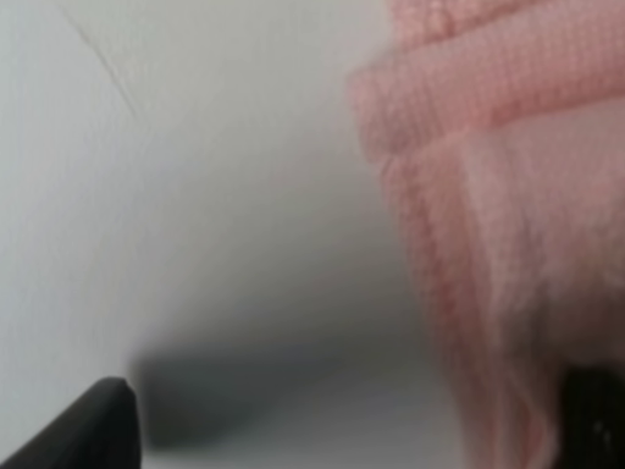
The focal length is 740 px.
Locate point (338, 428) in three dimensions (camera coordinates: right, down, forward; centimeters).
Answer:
(0.4, 3.1, 11.9)

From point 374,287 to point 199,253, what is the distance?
2.6 cm

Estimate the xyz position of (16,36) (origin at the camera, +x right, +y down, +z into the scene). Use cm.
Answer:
(-3.9, -2.6, 9.8)

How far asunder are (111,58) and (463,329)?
0.062 m

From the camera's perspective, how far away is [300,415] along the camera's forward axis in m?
0.119

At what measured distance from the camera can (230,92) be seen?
10.0cm

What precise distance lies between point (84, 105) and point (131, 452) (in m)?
0.050

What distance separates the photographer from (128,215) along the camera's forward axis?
4.15 inches

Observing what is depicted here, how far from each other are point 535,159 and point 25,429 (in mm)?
89

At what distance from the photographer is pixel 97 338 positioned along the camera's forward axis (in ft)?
0.372

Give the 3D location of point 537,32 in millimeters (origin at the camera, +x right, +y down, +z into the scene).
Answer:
(28, -25, 94)

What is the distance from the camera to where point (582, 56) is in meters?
0.093

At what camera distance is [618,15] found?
0.091 metres

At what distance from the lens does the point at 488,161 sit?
9.9 centimetres

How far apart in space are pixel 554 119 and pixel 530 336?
0.030 m

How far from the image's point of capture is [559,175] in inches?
3.82

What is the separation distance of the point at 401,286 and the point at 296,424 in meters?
0.029

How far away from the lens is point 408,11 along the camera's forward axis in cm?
9.5
